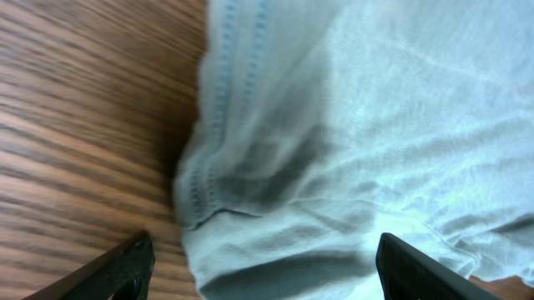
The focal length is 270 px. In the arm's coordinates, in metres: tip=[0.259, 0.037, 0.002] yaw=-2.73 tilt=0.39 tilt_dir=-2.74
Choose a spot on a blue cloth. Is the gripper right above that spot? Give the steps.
Blue cloth: pixel (362, 141)
Going straight down, the gripper lands at: (249, 216)
Offset right in the image ≈ 0.053 m
Offset up in the image ≈ 0.024 m
Image right, in the arm's axes = (cos(yaw), sin(yaw)) = (cos(-2.73), sin(-2.73)) = (-0.916, -0.400)
Image up, in the arm's axes = (-sin(yaw), cos(yaw)) = (0.400, -0.916)
Move = offset right × image right + offset up × image up = 0.053 × (-0.916, -0.400) + 0.024 × (0.400, -0.916) = (-0.039, -0.043) m
Goal = tip + move = (0.259, 0.037) + (-0.039, -0.043) = (0.220, -0.006) m
Distance to move = √((-0.039)² + (-0.043)²) = 0.058 m
Lined up (within 0.02 m)? 0.058 ≥ 0.02, so no
